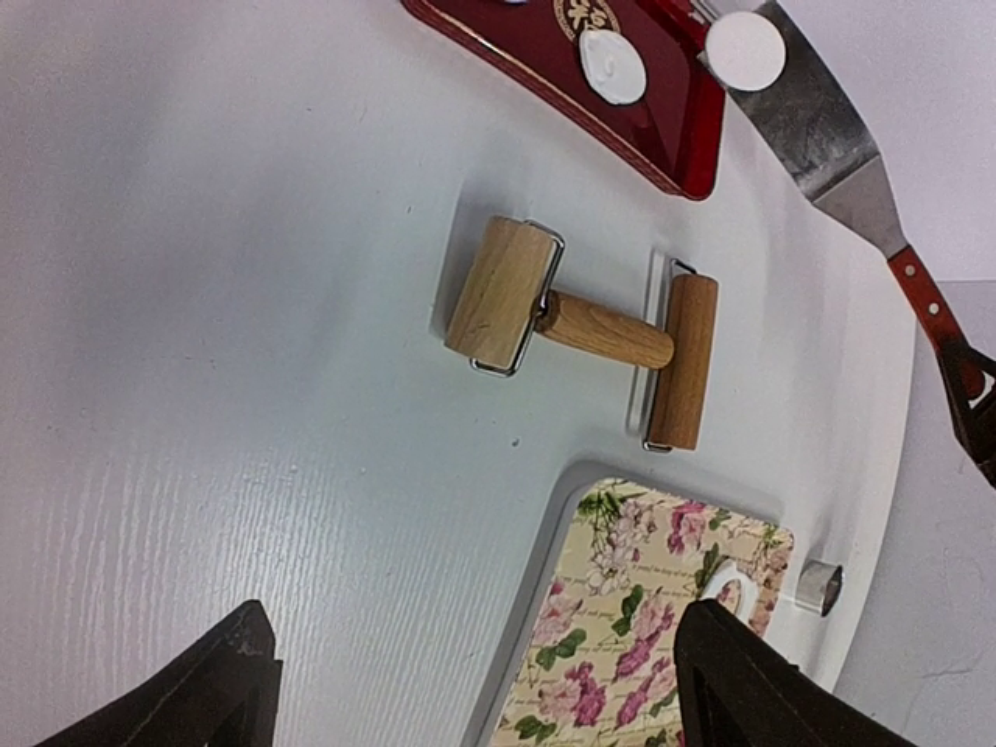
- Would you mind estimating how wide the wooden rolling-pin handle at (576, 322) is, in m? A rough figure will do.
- Approx. 0.02 metres.
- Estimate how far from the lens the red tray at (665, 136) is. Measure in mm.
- Approx. 316 millimetres.
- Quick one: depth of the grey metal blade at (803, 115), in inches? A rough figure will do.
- Approx. 11 inches.
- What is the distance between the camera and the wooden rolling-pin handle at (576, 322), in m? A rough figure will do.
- Approx. 0.24 metres.
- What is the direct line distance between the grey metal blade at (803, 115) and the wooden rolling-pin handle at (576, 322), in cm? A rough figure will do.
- Approx. 23 centimetres.
